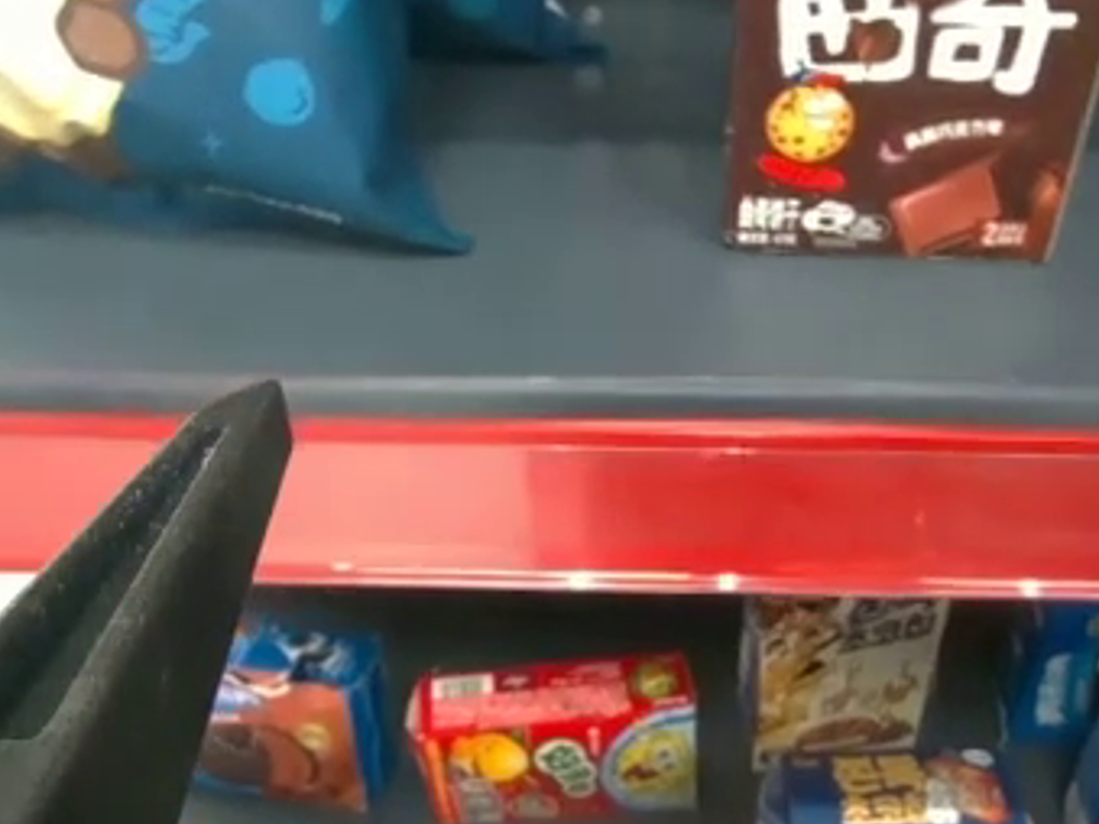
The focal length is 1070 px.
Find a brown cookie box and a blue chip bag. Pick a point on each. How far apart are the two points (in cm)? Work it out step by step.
Brown cookie box: at (928, 1), depth: about 24.5 cm
Blue chip bag: at (121, 53), depth: about 25.2 cm
Gap across the image: about 19.0 cm
Depth gap = 25.2 - 24.5 = 0.7 cm
Distance = sqrt(gap across the image^2 + depth gap^2) = sqrt(19.0^2 + 0.7^2) = 19.0 cm
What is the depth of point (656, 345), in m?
0.261
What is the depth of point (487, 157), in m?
0.335
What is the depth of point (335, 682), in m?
0.554
